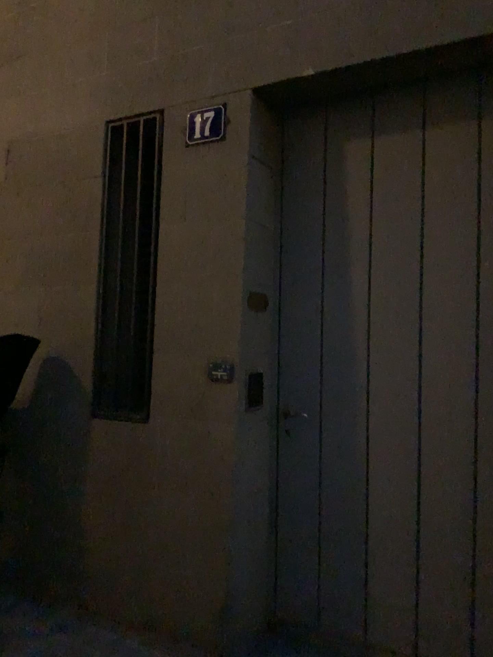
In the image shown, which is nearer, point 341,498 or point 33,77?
point 341,498

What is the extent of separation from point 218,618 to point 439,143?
2078mm

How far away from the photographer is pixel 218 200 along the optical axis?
2338mm

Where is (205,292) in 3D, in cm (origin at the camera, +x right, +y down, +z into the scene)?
(-17, -12, 233)

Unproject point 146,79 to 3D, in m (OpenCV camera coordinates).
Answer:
(-0.47, -1.14, 2.58)

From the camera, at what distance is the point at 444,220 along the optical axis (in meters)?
2.12

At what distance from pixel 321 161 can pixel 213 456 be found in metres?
1.34

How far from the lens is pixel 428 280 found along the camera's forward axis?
2.15m

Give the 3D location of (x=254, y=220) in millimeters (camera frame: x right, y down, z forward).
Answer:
(37, -432, 2346)

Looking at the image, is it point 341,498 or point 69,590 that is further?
point 69,590

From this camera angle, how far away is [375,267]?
226cm

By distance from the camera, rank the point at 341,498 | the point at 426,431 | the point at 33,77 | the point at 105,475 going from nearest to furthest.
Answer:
the point at 426,431 → the point at 341,498 → the point at 105,475 → the point at 33,77

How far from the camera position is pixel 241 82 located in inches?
91.3

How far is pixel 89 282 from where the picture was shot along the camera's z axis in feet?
8.81

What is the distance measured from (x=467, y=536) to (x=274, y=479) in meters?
0.80

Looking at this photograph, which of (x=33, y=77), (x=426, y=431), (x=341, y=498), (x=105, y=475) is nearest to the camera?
(x=426, y=431)

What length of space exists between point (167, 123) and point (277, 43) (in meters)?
0.60

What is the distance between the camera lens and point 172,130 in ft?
8.14

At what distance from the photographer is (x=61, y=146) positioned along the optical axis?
2.84m

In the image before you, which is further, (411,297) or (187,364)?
(187,364)

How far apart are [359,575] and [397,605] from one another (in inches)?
7.1

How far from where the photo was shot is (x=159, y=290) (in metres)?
2.45

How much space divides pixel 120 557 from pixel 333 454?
1.07 meters
